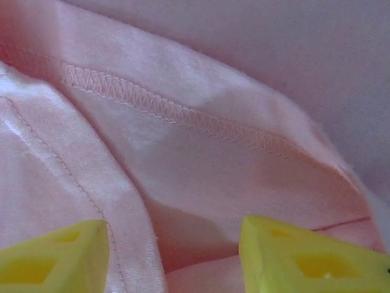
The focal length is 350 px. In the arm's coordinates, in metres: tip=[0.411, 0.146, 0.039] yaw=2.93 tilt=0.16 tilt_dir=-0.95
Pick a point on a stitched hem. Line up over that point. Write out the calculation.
Stitched hem: at (151, 102)
Spot straight below the gripper: (180, 186)
Error right in the image ~ -0.008 m
Error up in the image ~ 0.030 m
Image right, in the arm's axes = (cos(yaw), sin(yaw)) = (cos(2.93), sin(2.93)) = (-0.978, 0.210)
Image up, in the arm's axes = (-sin(yaw), cos(yaw)) = (-0.210, -0.978)
Move = error right * image right + error up * image up = -0.008 * (-0.978, 0.210) + 0.030 * (-0.210, -0.978) = (0.002, -0.031) m
Goal = tip + move = (0.411, 0.146) + (0.002, -0.031) = (0.413, 0.115) m
Length of the move = sqrt(0.002**2 + (-0.031)**2) = 0.031 m
Lined up before the move (within 0.02 m)? 0.031 >= 0.02, so no
